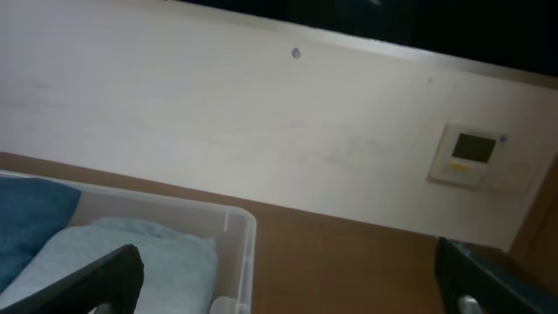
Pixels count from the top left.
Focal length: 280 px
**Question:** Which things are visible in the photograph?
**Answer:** Folded fabrics, a plastic container, a wall-mounted panel, a wall and gripper fingers

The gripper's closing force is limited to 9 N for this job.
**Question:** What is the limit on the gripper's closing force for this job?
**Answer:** The gripper's closing force is limited to 9 N.

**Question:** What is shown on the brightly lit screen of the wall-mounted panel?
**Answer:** The screen of the wall-mounted panel is dark rather than brightly lit, and no content can be read on it.

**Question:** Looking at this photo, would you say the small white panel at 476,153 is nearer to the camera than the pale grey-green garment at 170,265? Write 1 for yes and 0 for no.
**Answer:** 0

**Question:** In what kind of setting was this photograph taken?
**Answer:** A dim indoor room

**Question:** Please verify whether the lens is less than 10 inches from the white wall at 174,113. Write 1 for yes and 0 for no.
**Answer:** 0

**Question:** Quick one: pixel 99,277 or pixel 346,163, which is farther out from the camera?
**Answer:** pixel 346,163

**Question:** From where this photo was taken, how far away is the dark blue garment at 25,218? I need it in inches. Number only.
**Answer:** 9.5

